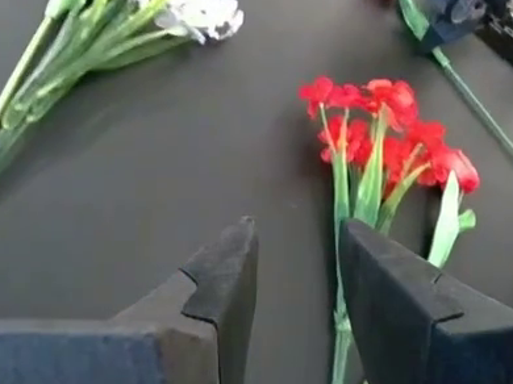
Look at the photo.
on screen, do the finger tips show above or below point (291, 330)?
above
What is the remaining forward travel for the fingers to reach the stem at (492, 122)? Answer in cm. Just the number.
36.5
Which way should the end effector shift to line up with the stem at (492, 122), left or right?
right
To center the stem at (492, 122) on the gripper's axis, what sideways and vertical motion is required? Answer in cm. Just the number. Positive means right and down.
24.3, 6.1
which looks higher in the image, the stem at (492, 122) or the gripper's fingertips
the stem at (492, 122)
